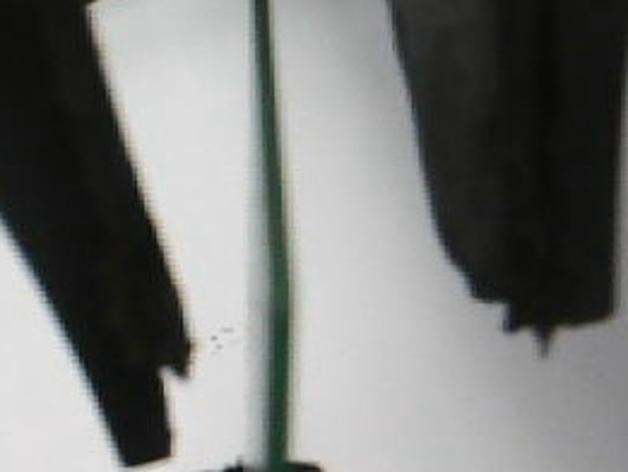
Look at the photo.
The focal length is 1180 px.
[INFO] the spot at pixel (210, 425) or the spot at pixel (595, 217) nearer camera: the spot at pixel (595, 217)
[INFO] farther of the spot at pixel (557, 292) and the spot at pixel (455, 323): the spot at pixel (455, 323)
[INFO] depth to the spot at pixel (583, 299): 97 mm
[INFO] the spot at pixel (229, 451) camera distance: 299 mm
[INFO] camera range to the spot at pixel (381, 95): 349 mm
